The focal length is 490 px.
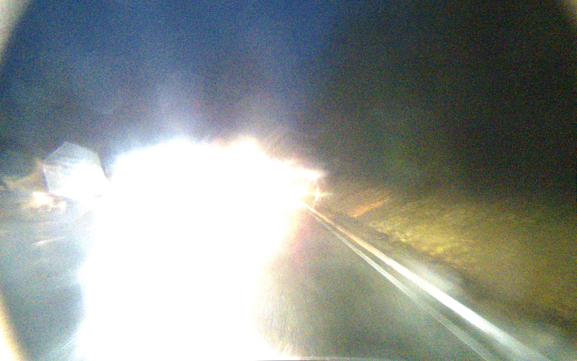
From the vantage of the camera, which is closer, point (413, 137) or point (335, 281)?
point (335, 281)

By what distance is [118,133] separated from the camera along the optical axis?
54.8m

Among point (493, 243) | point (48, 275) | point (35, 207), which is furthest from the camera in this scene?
point (35, 207)

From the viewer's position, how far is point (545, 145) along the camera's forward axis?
41.2 ft

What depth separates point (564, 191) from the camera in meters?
9.08

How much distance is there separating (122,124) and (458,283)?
5556 centimetres

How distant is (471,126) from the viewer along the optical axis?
17764 mm

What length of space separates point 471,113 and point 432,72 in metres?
5.03

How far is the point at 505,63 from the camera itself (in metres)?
16.1

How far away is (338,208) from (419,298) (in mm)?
19546

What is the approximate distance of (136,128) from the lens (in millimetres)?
57640

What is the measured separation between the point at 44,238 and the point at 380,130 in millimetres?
22216

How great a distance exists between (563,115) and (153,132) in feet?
171

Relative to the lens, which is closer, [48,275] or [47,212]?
[48,275]

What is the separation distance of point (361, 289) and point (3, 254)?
687cm

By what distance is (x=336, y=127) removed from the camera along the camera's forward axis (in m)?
42.8

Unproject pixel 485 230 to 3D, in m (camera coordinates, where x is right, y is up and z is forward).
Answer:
(3.70, -0.96, 9.32)

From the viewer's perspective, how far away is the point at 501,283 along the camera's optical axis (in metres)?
7.22

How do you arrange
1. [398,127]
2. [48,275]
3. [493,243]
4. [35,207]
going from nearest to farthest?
1. [48,275]
2. [493,243]
3. [35,207]
4. [398,127]

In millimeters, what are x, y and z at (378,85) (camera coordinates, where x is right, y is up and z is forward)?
(5135, 5290, 29253)

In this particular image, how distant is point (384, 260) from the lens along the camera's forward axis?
9490 mm

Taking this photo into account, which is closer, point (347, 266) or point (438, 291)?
point (438, 291)

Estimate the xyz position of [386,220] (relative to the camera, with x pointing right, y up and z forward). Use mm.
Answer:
(3040, -1316, 15820)
